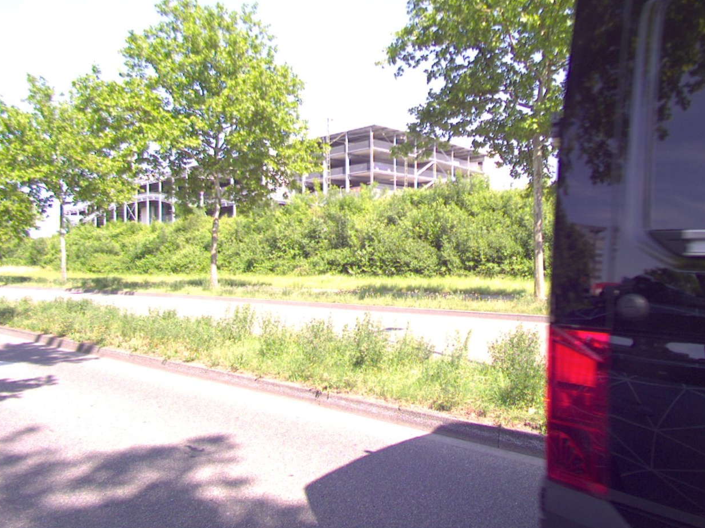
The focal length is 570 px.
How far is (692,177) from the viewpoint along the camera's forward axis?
1.29 metres

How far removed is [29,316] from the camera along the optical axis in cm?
1342

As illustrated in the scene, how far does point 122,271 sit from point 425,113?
56.1 meters

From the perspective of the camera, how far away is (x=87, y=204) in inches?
1575

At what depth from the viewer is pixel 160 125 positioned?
75.6 ft

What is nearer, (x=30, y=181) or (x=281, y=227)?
(x=30, y=181)

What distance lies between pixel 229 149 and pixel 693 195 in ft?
80.0

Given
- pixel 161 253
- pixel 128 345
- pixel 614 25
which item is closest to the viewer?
pixel 614 25

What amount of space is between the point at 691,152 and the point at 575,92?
1.09ft

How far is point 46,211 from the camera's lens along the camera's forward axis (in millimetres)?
37695

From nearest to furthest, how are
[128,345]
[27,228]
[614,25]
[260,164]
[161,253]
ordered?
1. [614,25]
2. [128,345]
3. [260,164]
4. [27,228]
5. [161,253]

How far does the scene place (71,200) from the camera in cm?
3365

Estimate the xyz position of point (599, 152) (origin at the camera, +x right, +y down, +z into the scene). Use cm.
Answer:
(66, -29, 149)

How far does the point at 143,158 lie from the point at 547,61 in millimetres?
27558

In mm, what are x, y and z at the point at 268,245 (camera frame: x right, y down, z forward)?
(-6398, -1424, 43772)

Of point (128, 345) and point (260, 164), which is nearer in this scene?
point (128, 345)

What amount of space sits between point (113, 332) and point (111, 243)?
58246 mm

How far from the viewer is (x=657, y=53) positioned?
1.38 metres

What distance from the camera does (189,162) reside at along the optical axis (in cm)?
2671

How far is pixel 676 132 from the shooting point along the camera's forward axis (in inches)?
52.5

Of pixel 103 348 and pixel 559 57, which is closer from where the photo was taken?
pixel 559 57

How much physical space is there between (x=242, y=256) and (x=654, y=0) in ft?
137

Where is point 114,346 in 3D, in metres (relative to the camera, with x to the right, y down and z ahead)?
(-3.68, 1.24, 8.99)
